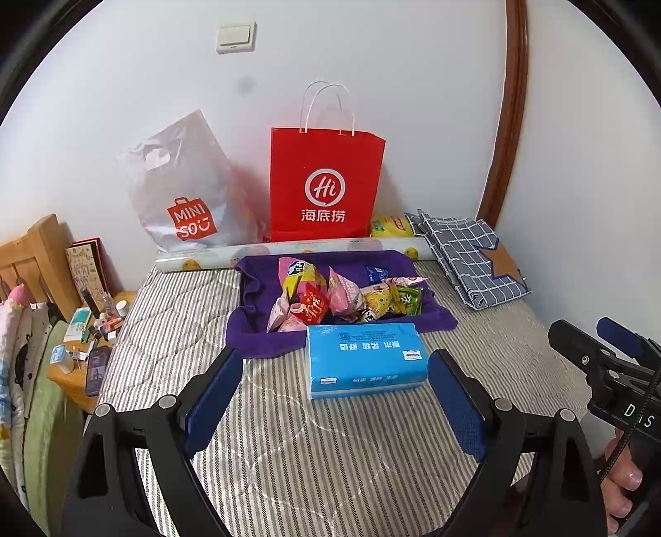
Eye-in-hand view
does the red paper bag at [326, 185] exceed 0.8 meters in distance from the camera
nope
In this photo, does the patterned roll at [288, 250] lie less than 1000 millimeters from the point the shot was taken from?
yep
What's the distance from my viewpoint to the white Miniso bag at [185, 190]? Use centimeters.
39.2 centimeters
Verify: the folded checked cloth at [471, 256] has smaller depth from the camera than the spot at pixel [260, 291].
nope
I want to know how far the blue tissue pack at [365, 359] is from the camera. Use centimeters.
29.6 centimeters
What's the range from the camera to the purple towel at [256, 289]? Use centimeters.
43.6 centimeters
